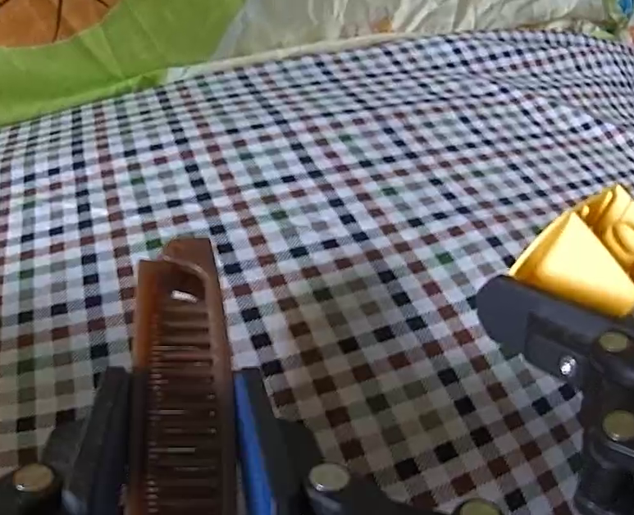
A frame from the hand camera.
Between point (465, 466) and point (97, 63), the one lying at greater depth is point (97, 63).
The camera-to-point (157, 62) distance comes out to 29 centimeters.
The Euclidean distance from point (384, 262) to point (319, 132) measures 10 centimeters.
